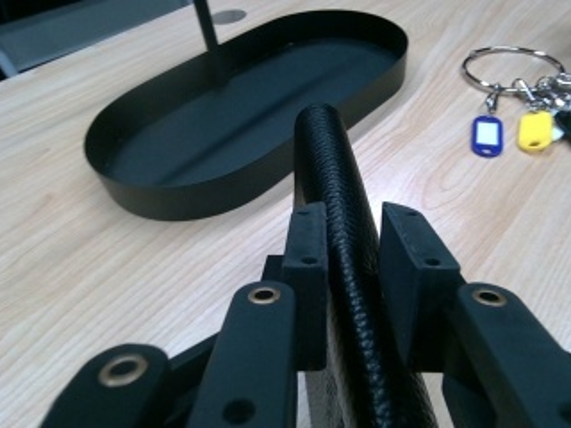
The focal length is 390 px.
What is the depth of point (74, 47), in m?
1.485
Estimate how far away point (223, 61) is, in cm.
37.0
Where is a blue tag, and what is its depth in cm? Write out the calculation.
Pixel: (488, 125)
Edge pixels: (473, 136), (502, 136)
Size in the image = 502 - 473 = 29 px
Actual size ≈ 2.1 cm
Distance = focal length * actual size / size in the image = 390 * 2.1 / 29 = 28.2 cm
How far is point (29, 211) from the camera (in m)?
0.272
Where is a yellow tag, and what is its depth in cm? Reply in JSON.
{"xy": [534, 129], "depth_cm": 28.3}
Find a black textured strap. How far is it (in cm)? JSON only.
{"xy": [380, 398], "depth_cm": 7.6}
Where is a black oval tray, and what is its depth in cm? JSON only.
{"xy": [188, 141], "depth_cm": 31.5}
